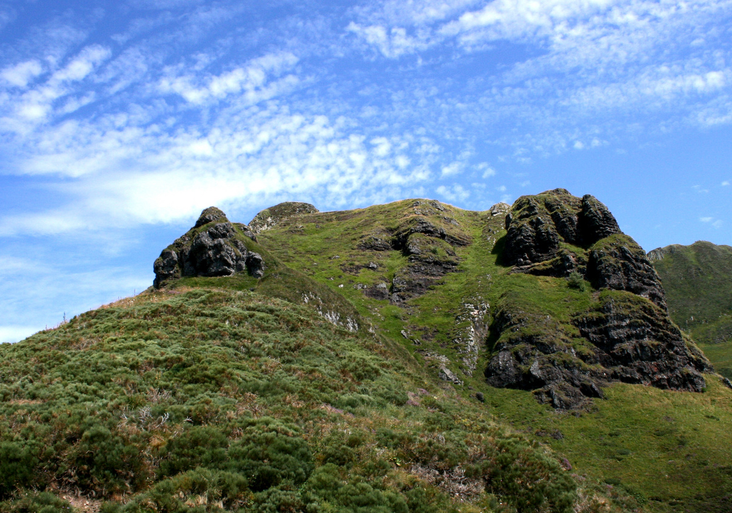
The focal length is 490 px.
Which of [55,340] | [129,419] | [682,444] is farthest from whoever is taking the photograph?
[682,444]

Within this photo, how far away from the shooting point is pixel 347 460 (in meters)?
20.4

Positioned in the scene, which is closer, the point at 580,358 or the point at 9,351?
the point at 9,351

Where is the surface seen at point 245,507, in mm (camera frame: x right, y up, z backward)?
(-4048, -8433, -16453)

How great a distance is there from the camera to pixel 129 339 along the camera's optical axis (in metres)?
30.9

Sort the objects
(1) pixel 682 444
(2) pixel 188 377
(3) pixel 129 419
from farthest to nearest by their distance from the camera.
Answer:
(1) pixel 682 444 → (2) pixel 188 377 → (3) pixel 129 419

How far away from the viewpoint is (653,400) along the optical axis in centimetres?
7355

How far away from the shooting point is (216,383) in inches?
1010

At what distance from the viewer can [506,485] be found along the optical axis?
71.6 ft

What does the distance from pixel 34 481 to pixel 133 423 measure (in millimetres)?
4124

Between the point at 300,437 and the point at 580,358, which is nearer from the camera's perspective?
the point at 300,437

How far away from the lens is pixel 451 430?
2743 cm

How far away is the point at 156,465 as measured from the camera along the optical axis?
17.8 m

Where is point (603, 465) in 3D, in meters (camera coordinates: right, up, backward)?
(29.06, -25.75, -60.34)

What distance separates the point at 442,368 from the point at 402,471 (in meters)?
58.2

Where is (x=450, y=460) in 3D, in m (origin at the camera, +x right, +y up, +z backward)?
(3.85, -9.32, -22.41)

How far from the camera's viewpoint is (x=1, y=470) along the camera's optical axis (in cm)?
1571

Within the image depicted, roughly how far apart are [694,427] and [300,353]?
2403 inches

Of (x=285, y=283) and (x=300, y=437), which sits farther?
(x=285, y=283)

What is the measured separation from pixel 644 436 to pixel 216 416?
64.4m

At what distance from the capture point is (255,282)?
6254 centimetres

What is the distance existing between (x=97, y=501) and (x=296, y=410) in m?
9.84

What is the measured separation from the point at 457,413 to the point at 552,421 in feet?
141
